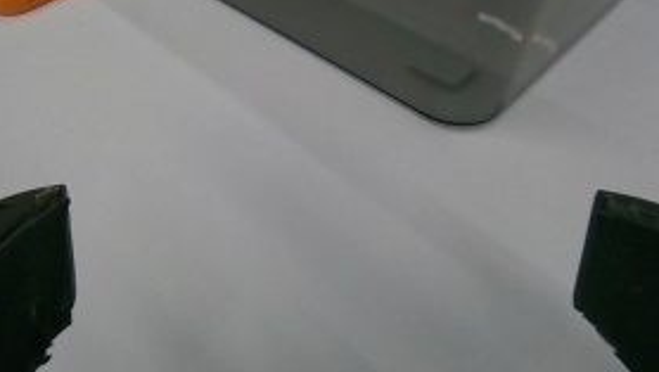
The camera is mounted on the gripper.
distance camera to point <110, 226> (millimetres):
165
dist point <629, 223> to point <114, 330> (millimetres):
128
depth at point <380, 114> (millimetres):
200
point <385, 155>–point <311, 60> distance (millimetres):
60
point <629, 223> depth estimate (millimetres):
79
